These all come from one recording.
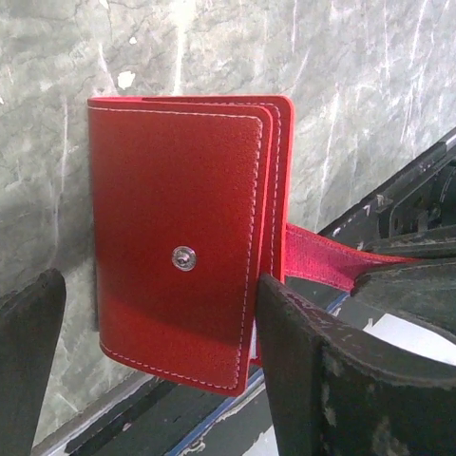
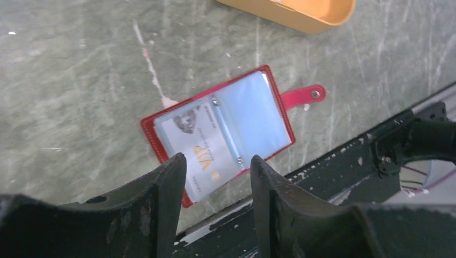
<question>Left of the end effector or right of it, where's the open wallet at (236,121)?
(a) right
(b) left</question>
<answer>a</answer>
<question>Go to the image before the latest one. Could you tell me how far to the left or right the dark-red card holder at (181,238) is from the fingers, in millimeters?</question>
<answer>9 mm right.</answer>
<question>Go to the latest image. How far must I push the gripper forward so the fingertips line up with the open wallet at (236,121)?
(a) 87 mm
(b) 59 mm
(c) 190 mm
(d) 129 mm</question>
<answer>a</answer>
